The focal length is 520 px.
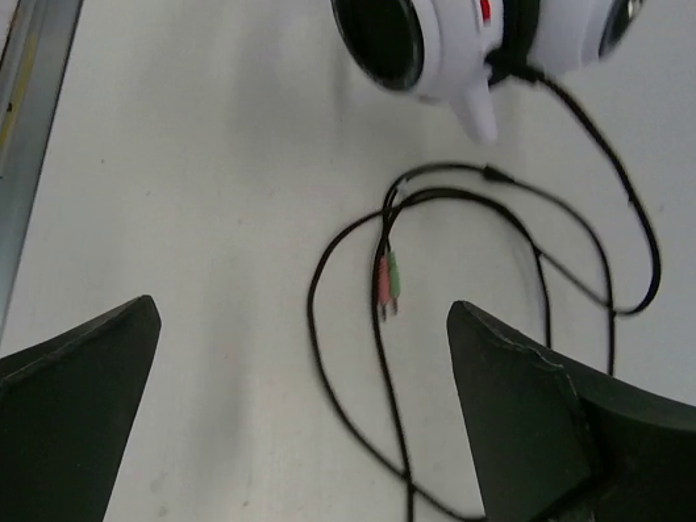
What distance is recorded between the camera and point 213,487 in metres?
0.309

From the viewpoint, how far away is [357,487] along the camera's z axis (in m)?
0.336

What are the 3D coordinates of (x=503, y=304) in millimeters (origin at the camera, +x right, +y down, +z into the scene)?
(122, 34, 413)

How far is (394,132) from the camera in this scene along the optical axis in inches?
16.94

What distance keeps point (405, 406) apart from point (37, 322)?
0.807 feet

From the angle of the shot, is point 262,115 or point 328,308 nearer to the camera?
point 328,308

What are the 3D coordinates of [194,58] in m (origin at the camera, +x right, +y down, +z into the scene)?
(-0.120, -0.158, 0.393)

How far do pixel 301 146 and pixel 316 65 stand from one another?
8.0 centimetres

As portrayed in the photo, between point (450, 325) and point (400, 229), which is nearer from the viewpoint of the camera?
point (450, 325)

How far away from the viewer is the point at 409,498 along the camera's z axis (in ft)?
1.130

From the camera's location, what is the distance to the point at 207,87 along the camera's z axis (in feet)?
1.275

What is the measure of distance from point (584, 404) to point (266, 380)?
0.278 m

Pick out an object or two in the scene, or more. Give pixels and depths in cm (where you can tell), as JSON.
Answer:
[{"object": "plugs", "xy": [388, 283], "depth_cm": 38.5}, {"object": "cable", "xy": [487, 170]}]

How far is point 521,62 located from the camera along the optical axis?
24.0cm

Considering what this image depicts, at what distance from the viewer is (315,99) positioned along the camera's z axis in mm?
416

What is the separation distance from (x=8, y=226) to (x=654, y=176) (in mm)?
553

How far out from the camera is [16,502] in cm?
7.9

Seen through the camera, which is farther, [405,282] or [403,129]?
[403,129]
